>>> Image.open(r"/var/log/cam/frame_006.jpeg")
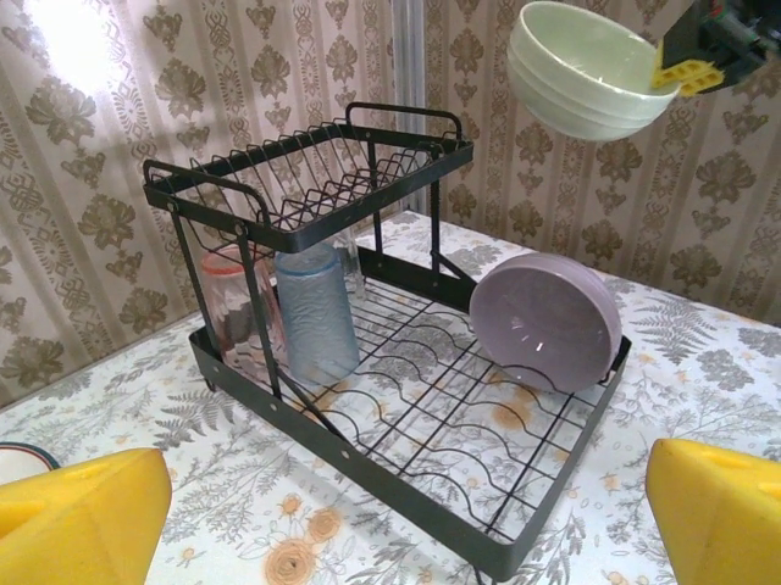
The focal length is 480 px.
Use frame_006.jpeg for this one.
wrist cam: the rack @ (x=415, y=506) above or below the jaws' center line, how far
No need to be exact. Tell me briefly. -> 24 cm down in the tool frame.
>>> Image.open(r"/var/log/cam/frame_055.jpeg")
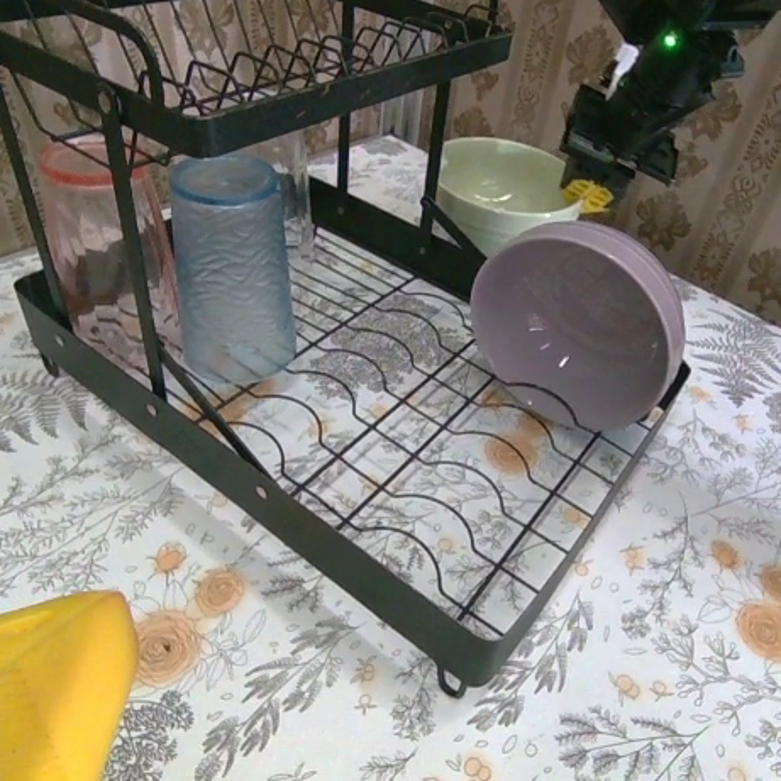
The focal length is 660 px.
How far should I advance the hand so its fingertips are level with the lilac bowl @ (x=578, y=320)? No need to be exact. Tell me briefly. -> Around 38 cm to go.
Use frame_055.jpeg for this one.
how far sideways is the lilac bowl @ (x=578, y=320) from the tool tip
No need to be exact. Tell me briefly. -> Maybe 9 cm to the right.
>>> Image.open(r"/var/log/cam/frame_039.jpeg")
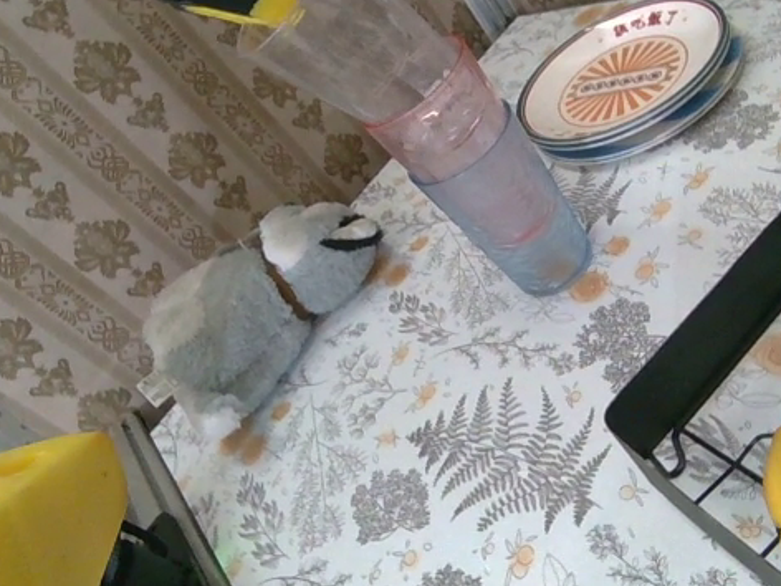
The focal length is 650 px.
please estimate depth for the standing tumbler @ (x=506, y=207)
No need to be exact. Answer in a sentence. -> I'd say 43 cm.
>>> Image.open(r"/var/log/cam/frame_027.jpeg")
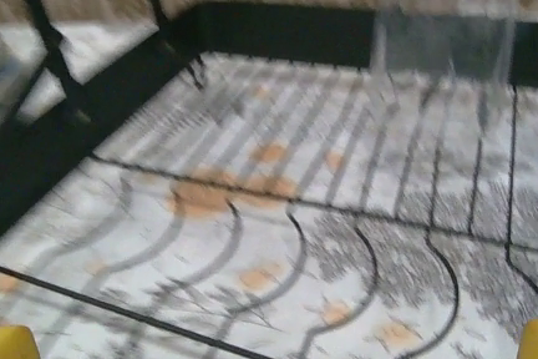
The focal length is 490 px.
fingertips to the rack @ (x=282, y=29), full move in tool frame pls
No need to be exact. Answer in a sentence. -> Go 1 cm to the right, 1 cm up and 31 cm forward.
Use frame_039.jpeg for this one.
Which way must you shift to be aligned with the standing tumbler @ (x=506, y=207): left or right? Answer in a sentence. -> Pretty sure it's right.
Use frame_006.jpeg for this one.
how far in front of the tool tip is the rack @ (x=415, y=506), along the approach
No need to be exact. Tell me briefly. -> Around 19 cm forward.
